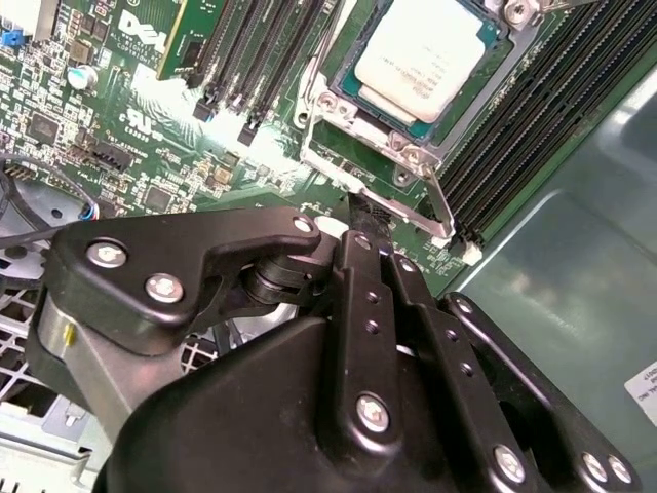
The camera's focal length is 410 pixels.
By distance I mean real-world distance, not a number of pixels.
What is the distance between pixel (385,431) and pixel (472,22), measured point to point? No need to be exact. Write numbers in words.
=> one hundred sixty millimetres
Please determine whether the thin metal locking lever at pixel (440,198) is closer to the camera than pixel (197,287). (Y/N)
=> N
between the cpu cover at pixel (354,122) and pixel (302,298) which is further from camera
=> the cpu cover at pixel (354,122)
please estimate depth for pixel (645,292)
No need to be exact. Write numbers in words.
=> one hundred thirty-eight millimetres
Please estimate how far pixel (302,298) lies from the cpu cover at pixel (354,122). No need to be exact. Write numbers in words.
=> ninety-eight millimetres
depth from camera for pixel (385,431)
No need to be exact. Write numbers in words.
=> sixty-one millimetres
